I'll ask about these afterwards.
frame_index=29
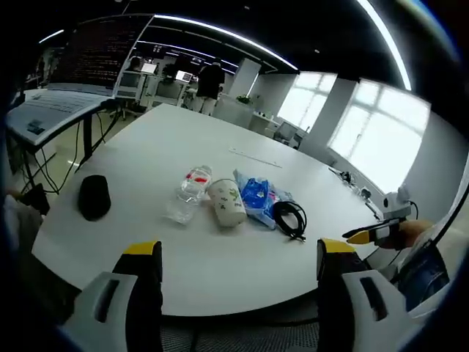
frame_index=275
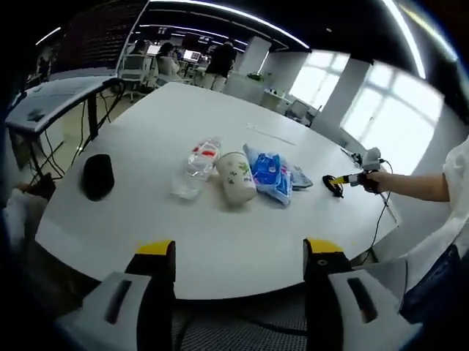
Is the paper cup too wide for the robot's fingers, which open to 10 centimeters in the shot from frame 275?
No.
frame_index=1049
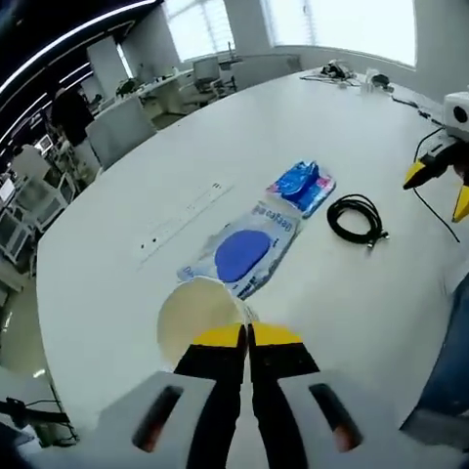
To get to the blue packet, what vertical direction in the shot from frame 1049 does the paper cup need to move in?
Up.
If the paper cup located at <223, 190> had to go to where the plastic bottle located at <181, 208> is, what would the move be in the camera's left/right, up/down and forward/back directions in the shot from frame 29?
7.5 centimeters left, 3.0 centimeters down, 3.7 centimeters back.
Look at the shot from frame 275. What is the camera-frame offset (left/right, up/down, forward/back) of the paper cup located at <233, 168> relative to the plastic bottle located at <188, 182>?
8.0 centimeters right, 2.5 centimeters up, 1.8 centimeters forward.
